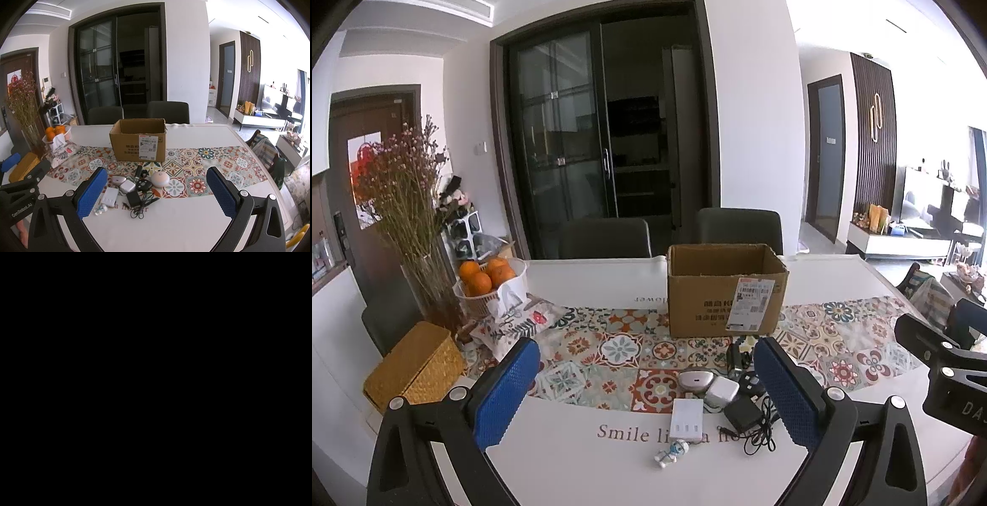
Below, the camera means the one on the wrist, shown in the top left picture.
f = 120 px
camera distance: the round white lamp at [159, 179] less than the open cardboard box at [138, 143]? -> yep
Next: the white power strip at [109, 196] or the small blue-and-white figurine at [100, 209], which is closer to the camera? Tell me briefly. -> Closer: the small blue-and-white figurine
How far does the camera sit from the black disc at [143, 184]? Tell me briefly. -> The black disc at [143, 184] sits about 40.2 cm away.
Please report how much more distance separates the camera from the surface at [206, 122] than from the white cube charger at [127, 186]. Tell me briefly. -> Depth difference is 158.3 cm.
What depth would a depth sensor at the camera report for the surface at [133, 198]? Tell me briefly. -> Depth: 35.1 cm.
How far away does the surface at [174, 169] sit from the point where this was shot? Tell me briefly. -> Somewhere near 49.9 cm.
Depth check: which is nearer the camera, the surface at [227, 91] or the surface at [86, 81]? Tell me briefly. -> The surface at [86, 81], I think.
